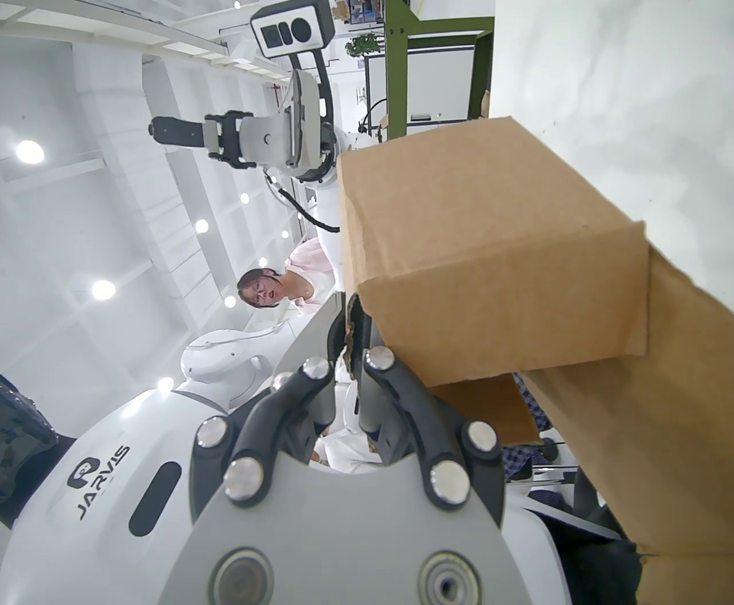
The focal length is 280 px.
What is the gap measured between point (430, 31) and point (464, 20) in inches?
3.25

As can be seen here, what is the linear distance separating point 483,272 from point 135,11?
5.664 metres

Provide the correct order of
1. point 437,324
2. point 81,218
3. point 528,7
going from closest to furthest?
point 437,324
point 528,7
point 81,218

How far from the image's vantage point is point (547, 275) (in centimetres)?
7.6

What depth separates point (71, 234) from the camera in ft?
10.152

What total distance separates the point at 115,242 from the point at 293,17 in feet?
15.431

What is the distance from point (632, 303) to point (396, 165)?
0.091 m

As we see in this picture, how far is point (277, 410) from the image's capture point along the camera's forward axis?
0.233 feet

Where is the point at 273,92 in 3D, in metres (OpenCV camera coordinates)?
(-2.079, -4.892, 6.457)

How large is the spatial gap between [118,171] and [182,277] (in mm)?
1643

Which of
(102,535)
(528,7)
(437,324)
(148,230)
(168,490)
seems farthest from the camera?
(148,230)

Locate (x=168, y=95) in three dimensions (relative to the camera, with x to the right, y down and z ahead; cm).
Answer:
(-288.2, -299.6, 391.8)

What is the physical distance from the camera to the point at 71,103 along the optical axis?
3.052 m

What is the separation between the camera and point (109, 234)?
11.507 feet

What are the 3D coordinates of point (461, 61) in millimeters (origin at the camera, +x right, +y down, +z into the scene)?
(450, -1001, 1111)

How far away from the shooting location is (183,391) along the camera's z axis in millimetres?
412

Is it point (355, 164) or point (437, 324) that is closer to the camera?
point (437, 324)

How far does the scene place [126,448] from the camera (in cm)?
27.3

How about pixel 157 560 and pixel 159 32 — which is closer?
pixel 157 560

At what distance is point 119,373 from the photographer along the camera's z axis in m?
3.410

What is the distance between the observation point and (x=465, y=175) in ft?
0.307

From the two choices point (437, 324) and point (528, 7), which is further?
point (528, 7)

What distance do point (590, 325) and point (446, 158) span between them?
75 mm
